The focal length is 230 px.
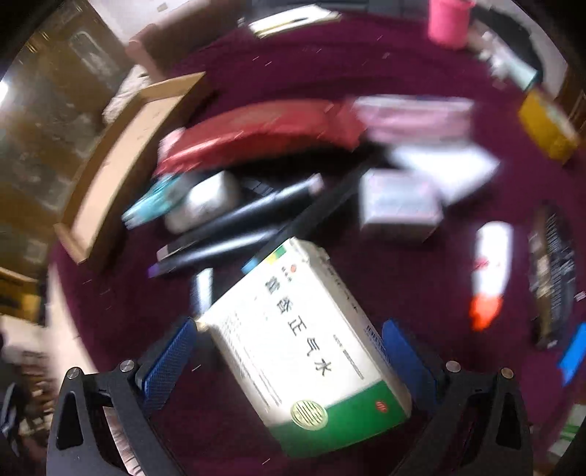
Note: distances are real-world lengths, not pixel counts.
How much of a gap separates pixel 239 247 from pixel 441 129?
0.173 meters

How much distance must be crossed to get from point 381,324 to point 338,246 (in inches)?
2.41

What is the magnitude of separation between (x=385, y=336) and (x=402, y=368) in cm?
2.1

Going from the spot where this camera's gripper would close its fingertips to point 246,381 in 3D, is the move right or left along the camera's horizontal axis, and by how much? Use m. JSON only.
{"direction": "left", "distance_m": 0.024}

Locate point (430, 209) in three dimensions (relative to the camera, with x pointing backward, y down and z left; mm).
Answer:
(-112, -25, -83)

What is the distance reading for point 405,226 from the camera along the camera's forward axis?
12.0 cm

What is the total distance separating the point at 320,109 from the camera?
148mm

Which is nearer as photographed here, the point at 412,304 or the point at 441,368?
the point at 441,368

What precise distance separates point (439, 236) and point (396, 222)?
2.11 inches

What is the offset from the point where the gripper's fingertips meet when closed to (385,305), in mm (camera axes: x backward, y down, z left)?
(-7, -1, -62)

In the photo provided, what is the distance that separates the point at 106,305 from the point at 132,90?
42.53 inches

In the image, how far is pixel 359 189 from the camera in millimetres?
144

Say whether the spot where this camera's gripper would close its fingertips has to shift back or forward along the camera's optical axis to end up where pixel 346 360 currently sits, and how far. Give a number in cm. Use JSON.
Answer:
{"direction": "back", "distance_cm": 4.6}

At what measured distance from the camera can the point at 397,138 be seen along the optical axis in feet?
0.448

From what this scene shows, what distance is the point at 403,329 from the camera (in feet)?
0.286

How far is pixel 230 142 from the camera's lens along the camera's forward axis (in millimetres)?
139

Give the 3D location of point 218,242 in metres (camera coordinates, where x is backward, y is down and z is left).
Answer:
(-0.162, -0.007, 0.053)

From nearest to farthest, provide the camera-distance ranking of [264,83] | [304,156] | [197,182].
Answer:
[197,182] < [304,156] < [264,83]

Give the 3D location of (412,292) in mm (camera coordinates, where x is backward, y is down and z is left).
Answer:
(-134, 27, -83)

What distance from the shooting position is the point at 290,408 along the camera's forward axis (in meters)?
0.088

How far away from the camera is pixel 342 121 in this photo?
13.9cm

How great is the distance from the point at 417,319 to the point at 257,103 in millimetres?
273

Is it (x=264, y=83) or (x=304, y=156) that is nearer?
(x=304, y=156)

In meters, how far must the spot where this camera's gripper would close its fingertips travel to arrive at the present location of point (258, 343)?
0.032

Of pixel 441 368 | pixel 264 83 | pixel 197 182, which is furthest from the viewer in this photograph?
pixel 264 83

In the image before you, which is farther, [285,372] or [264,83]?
[264,83]

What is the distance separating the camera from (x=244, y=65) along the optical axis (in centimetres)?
27.3
